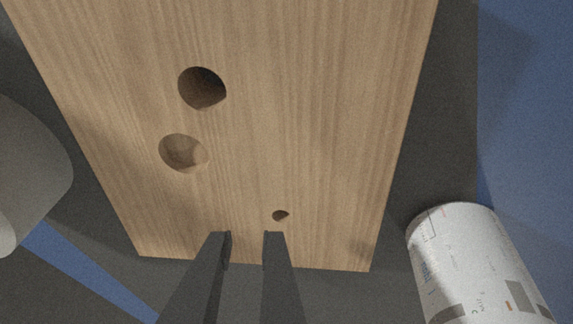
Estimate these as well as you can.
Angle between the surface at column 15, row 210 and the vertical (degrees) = 0
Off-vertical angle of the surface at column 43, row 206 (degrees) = 0
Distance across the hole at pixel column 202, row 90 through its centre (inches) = 0.8
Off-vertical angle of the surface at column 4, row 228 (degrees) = 90
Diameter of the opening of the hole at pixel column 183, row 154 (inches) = 1.0
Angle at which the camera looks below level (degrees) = 50
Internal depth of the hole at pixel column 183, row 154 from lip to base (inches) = 0.3
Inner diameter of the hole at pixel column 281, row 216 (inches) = 0.4
